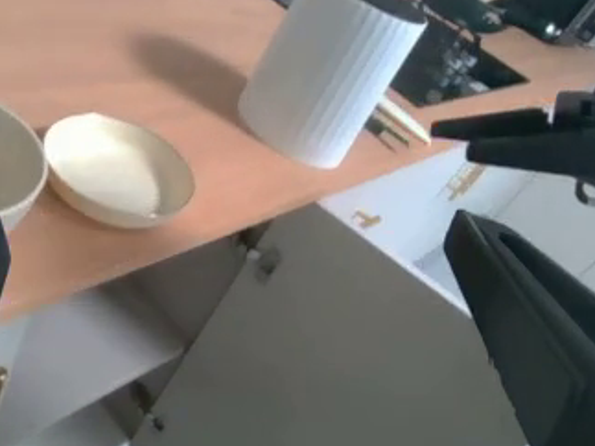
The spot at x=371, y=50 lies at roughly 65 cm from the camera.
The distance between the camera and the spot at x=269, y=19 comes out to 110 cm.
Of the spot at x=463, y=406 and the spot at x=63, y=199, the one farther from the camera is the spot at x=463, y=406.
